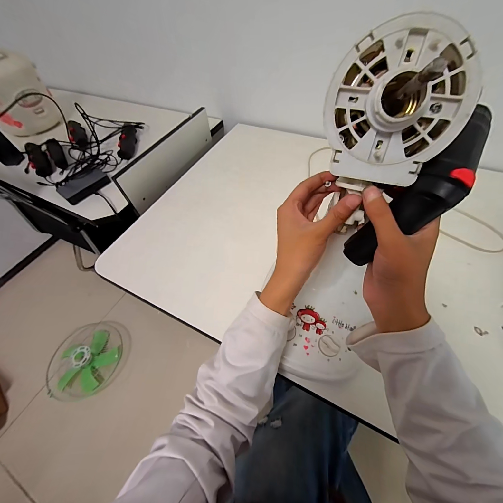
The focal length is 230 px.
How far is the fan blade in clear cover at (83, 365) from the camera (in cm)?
106.8
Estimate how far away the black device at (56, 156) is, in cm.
78.0
